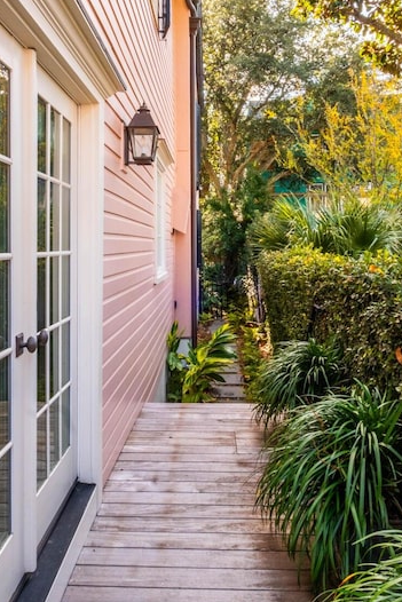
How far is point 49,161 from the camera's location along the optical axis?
231 centimetres

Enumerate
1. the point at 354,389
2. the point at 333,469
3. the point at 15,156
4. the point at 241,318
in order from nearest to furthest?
the point at 15,156 < the point at 333,469 < the point at 354,389 < the point at 241,318

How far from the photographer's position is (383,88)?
28.8 ft

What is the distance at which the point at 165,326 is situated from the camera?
734 centimetres

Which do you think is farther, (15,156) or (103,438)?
(103,438)

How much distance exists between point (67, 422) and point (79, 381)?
210 mm

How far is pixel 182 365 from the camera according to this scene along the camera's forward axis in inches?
282

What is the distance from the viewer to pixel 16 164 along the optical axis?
1880mm

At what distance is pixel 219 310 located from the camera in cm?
1381

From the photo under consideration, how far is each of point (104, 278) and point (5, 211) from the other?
125cm

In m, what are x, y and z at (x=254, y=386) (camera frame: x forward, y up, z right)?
(5.47, -0.84, 0.54)

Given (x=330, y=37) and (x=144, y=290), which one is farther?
(x=330, y=37)

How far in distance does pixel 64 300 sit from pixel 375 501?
1673mm

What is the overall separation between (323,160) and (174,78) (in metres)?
2.96

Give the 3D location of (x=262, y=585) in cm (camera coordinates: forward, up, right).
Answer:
(243, -121, 26)

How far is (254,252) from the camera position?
1109 centimetres

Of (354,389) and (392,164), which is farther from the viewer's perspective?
(392,164)

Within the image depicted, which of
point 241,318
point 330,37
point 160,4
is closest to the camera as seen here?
point 160,4

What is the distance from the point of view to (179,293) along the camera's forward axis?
9.76 meters

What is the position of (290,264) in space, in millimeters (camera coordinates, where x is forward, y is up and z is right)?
(5001, 351, 837)

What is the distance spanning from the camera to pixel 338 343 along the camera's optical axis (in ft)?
11.9

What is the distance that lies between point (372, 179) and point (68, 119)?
21.5 ft

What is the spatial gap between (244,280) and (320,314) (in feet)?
28.9
